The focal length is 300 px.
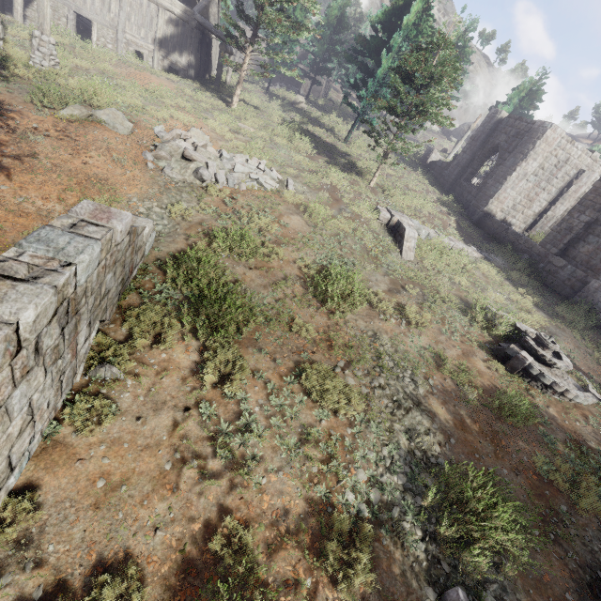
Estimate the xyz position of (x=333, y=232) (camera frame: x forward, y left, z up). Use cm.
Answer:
(1231, -137, 279)

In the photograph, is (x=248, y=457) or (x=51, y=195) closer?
(x=248, y=457)

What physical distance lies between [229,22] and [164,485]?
2227 centimetres

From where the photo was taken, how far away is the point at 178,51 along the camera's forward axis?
71.7 ft

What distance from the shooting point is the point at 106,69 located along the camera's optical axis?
53.5 feet

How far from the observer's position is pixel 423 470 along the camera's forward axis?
6074 millimetres

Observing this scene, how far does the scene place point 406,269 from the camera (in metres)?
12.6

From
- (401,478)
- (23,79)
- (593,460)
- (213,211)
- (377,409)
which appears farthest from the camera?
(23,79)

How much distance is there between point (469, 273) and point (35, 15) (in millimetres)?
32376

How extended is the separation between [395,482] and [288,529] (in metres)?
2.27

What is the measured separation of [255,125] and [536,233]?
2224 cm

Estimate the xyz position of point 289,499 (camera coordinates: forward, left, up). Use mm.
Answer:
(4934, 177, -3261)

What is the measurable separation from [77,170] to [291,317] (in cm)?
756

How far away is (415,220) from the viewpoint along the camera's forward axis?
16031 millimetres

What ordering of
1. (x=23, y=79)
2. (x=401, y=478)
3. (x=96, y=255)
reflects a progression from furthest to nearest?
(x=23, y=79) → (x=401, y=478) → (x=96, y=255)

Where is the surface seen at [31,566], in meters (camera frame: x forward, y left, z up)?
(3.50, 3.14, -3.10)

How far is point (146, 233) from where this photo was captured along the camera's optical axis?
6.94 m

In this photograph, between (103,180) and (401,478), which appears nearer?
(401,478)

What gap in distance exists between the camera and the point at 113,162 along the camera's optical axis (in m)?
9.70

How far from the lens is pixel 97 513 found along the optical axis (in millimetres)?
4086

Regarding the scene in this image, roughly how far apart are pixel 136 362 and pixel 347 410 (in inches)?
172

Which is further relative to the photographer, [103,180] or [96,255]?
[103,180]

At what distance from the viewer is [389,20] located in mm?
21031
